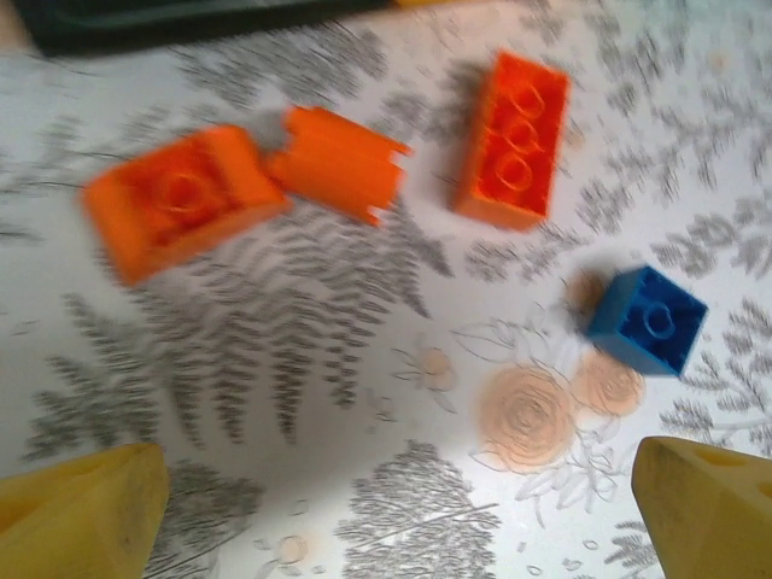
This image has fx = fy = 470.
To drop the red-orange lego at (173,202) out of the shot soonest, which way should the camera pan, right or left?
Right.
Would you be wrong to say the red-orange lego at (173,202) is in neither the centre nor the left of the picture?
Yes.
